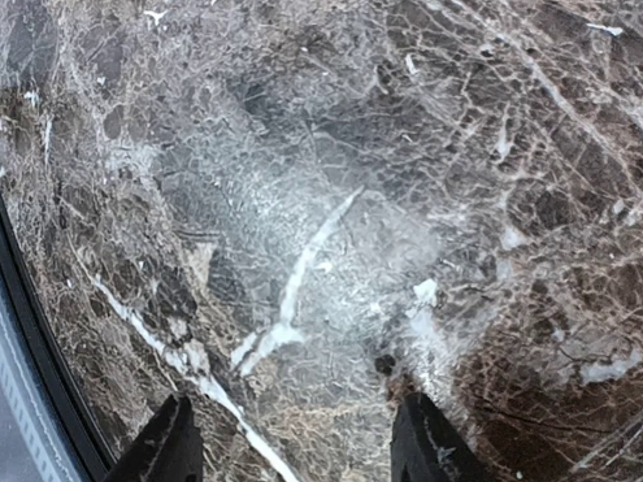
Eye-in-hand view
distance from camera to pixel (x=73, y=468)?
0.217m
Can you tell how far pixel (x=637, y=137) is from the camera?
0.079m
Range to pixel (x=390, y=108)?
0.111m
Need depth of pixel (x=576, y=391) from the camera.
0.087m
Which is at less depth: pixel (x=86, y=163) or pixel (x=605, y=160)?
Pixel (x=605, y=160)
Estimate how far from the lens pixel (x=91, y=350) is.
0.195m
